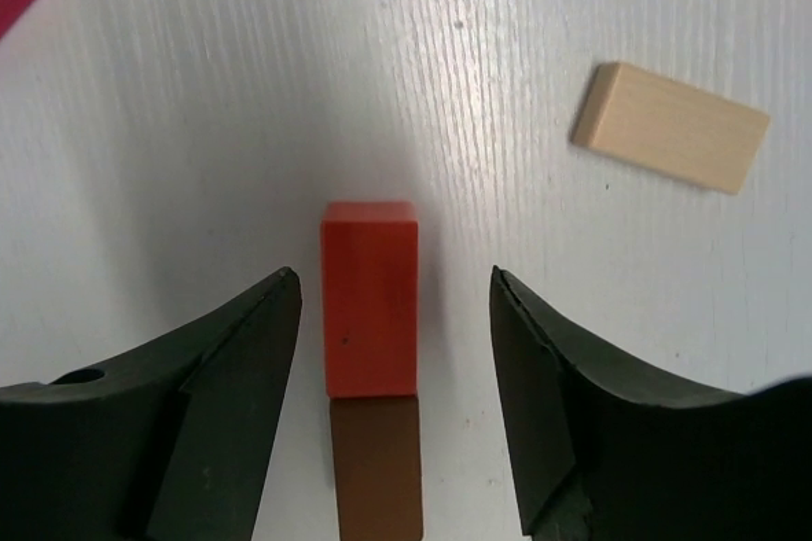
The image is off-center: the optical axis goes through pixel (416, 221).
**What translation, in inches, carries the fingertip point onto the tan bar? Express it along the camera axes: x forward, y left, z up.**
[1.2, -3.6, 1.9]

